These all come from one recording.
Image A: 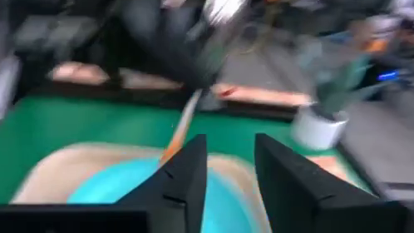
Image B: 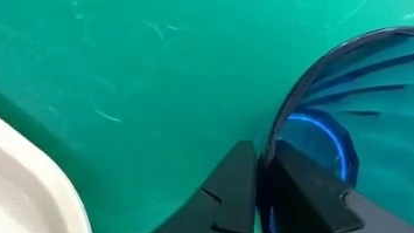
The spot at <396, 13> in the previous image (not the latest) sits 131.5 inches from the camera.
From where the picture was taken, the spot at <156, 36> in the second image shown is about 8.0 inches away.
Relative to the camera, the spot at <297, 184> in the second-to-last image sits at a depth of 2.7 inches.
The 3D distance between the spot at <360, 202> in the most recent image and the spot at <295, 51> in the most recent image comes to 5.9 inches.
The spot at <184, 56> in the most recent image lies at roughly 8.0 inches from the camera.
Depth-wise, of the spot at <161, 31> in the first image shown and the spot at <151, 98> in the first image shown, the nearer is the spot at <161, 31> in the first image shown.
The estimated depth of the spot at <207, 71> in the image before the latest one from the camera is 6.3 inches.
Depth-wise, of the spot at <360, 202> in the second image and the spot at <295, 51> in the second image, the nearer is the spot at <360, 202> in the second image.
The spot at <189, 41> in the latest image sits 8.0 inches from the camera.
